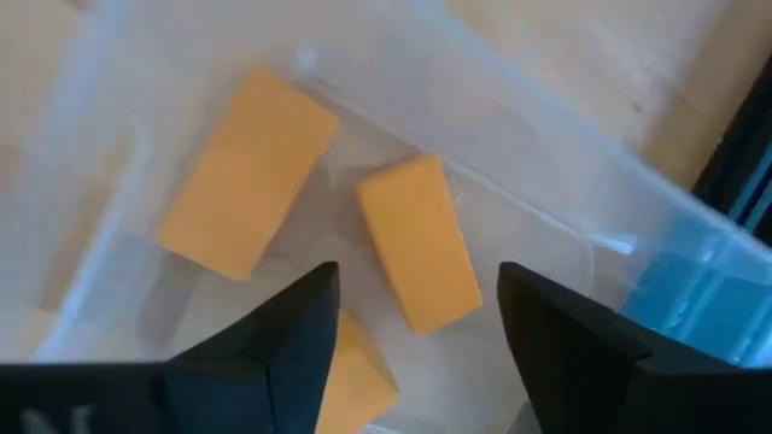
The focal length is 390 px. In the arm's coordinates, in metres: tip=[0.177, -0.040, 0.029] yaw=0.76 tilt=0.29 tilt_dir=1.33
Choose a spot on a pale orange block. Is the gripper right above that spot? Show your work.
Pale orange block: pixel (274, 130)
Going straight down, the gripper lands at: (405, 265)
Error right in the picture ≈ -0.039 m
Error up in the picture ≈ 0.041 m
Picture right, in the arm's axes = (cos(yaw), sin(yaw)) = (cos(0.76), sin(0.76)) = (0.725, 0.689)
Picture up, in the arm's axes = (-sin(yaw), cos(yaw)) = (-0.689, 0.725)
Move = error right × picture right + error up × picture up = -0.039 × (0.725, 0.689) + 0.041 × (-0.689, 0.725) = (-0.057, 0.003) m
New position = tip + move = (0.177, -0.040) + (-0.057, 0.003) = (0.120, -0.037) m
Length of the move = √((-0.057)² + 0.003²) = 0.057 m
Lined up (within 0.02 m)? 0.057 ≥ 0.02, so no
